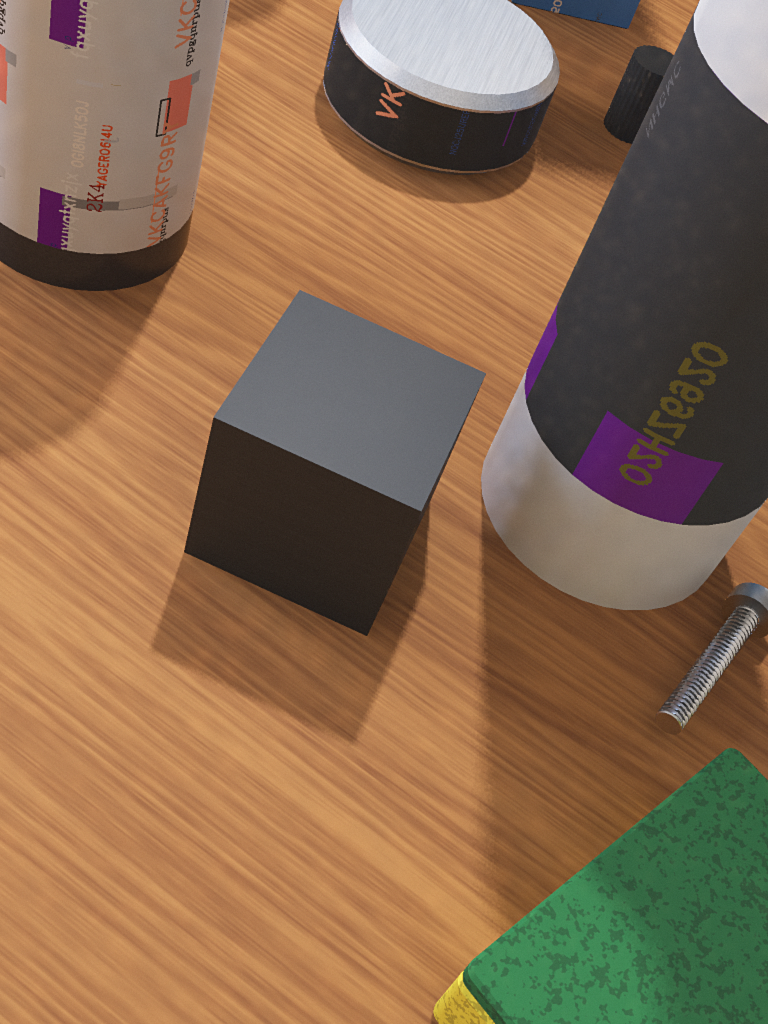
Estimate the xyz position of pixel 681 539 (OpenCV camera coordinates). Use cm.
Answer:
(7.9, 0.7, 34.6)

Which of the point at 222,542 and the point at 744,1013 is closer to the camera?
the point at 744,1013

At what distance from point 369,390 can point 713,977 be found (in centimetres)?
15.6

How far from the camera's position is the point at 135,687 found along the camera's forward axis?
1.037ft

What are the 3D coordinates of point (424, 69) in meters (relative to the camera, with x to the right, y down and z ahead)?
(0.014, -0.155, 0.456)

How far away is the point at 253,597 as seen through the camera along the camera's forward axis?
0.341m

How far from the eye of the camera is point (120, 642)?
0.323 metres

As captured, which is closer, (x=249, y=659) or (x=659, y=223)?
(x=659, y=223)

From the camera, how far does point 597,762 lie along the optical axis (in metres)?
0.336

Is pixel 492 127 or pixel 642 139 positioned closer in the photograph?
pixel 642 139

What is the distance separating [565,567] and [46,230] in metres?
0.179

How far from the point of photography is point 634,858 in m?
0.288

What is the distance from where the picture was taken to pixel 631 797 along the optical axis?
332mm

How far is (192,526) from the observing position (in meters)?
0.336

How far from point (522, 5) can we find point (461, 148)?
0.146 meters

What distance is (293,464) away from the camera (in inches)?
12.06

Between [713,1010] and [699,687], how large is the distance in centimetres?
9.5
